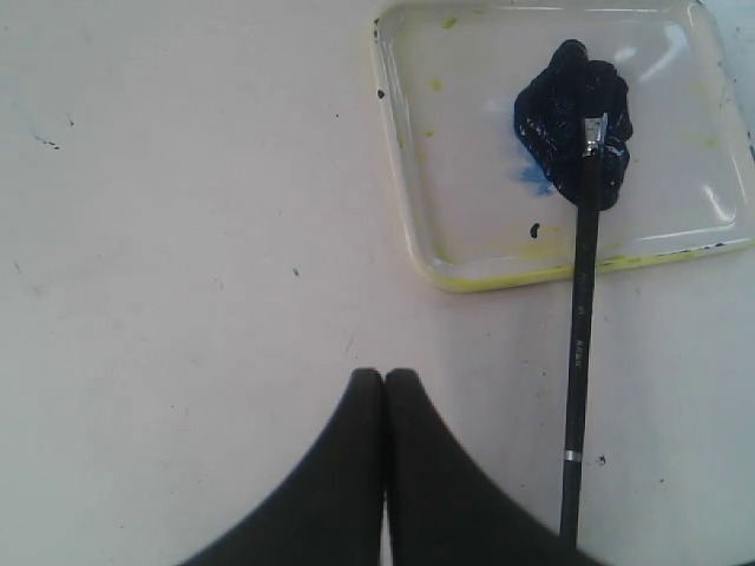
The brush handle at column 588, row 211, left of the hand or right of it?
right
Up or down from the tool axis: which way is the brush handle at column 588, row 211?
down
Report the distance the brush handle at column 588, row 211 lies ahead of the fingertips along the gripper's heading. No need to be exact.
roughly 25 centimeters
